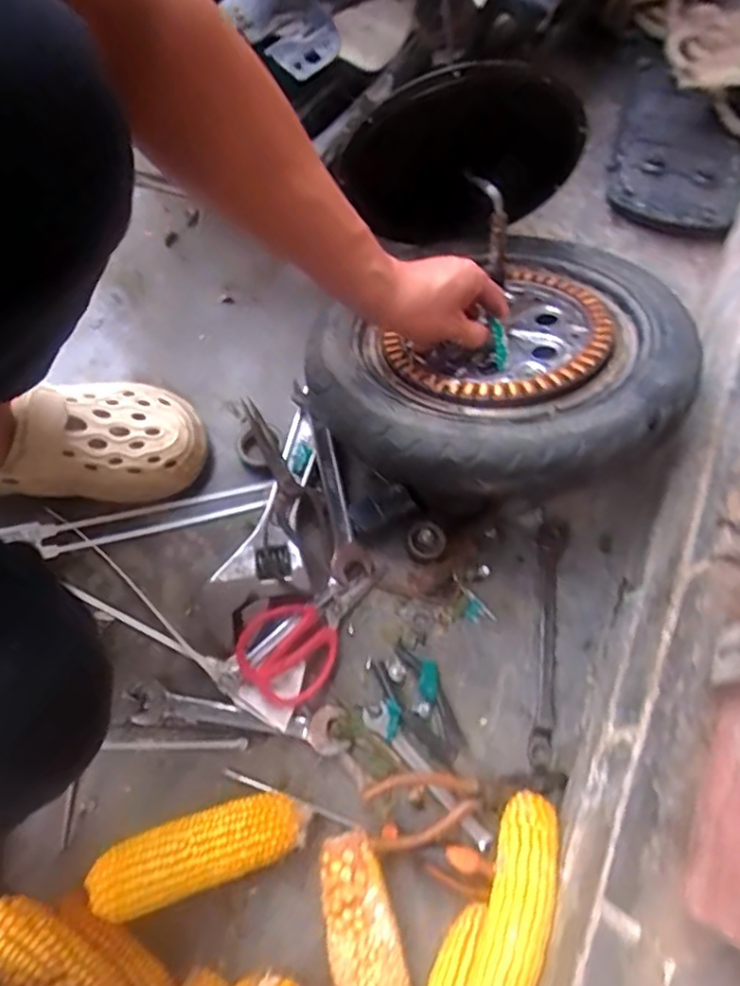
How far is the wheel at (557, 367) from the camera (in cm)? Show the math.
Edge pixels: (338, 441), (682, 303)
Real size parallel to the image plane ≈ 35.4 cm
Size in pixels = √((682 − 338)² + (441 − 303)²) = 371 px
Focal length ≈ 650 px
Distance = focal length × real size / size in pixels = 650 × 35.4 / 371 = 62.0 cm
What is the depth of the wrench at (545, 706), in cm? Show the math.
Edge pixels: (552, 519), (542, 776)
Real size parallel to the image plane ≈ 24.8 cm
Size in pixels = √((552 − 542)² + (776 − 519)²) = 257 px
Distance = focal length × real size / size in pixels = 650 × 24.8 / 257 = 62.7 cm
